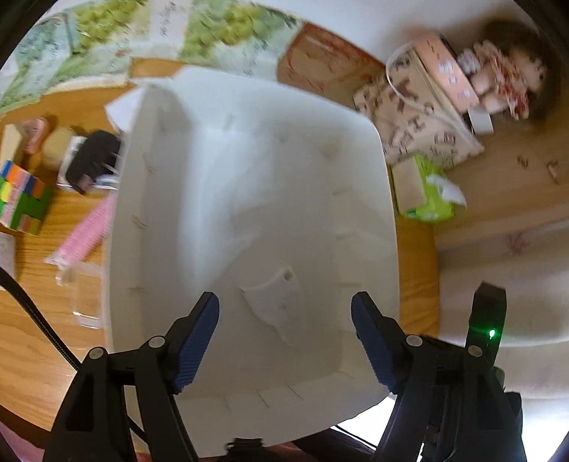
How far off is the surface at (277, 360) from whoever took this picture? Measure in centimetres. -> 22.4 cm
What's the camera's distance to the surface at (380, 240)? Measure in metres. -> 0.222 m
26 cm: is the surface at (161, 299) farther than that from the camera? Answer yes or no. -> no
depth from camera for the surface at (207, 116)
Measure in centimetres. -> 21.3 cm
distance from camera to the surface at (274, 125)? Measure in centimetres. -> 23.8 cm
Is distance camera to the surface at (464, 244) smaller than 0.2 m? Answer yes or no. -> no
